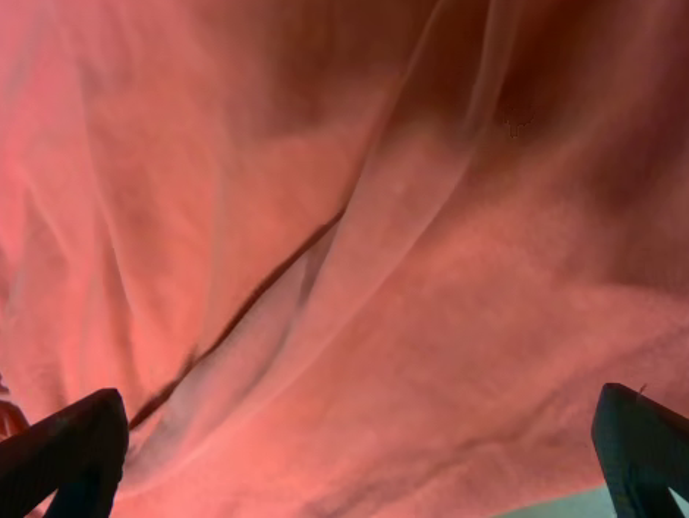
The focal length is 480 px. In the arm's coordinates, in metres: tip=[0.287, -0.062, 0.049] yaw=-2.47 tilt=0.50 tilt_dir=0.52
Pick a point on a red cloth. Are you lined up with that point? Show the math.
Red cloth: pixel (560, 143)
Spot straight below the gripper: (451, 305)
Error right in the picture: about 0.024 m
Error up in the picture: about 0.051 m
Picture right, in the arm's axes = (cos(yaw), sin(yaw)) = (cos(-2.47), sin(-2.47)) = (-0.783, -0.622)
Picture up, in the arm's axes = (-sin(yaw), cos(yaw)) = (0.622, -0.783)
Move = error right * picture right + error up * picture up = 0.024 * (-0.783, -0.622) + 0.051 * (0.622, -0.783) = (0.013, -0.055) m
Goal = tip + move = (0.287, -0.062) + (0.013, -0.055) = (0.300, -0.117) m
Length of the move = sqrt(0.013^2 + (-0.055)^2) = 0.057 m
Lined up (within 0.02 m)? 0.057 >= 0.02, so no
